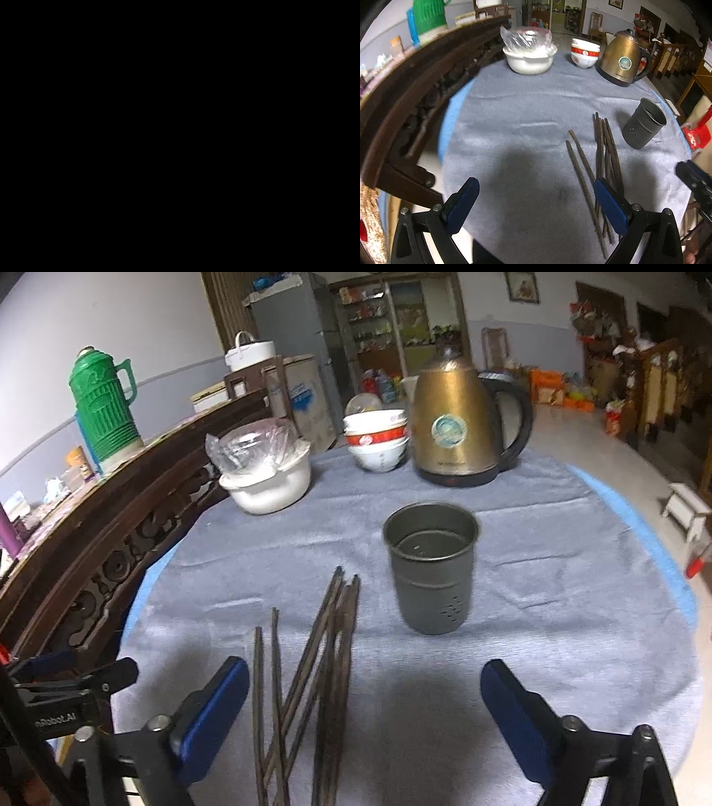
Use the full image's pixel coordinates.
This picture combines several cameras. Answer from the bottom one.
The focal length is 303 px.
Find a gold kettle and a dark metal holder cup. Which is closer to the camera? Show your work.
Gold kettle: pixel (460, 424), depth ≈ 40.0 cm
Dark metal holder cup: pixel (431, 567), depth ≈ 21.9 cm
Comparison: 21.9 < 40.0
Answer: dark metal holder cup
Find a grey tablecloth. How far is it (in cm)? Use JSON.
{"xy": [553, 620], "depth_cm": 25.6}
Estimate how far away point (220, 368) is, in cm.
181.3
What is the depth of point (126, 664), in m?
0.148
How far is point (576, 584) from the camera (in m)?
0.280
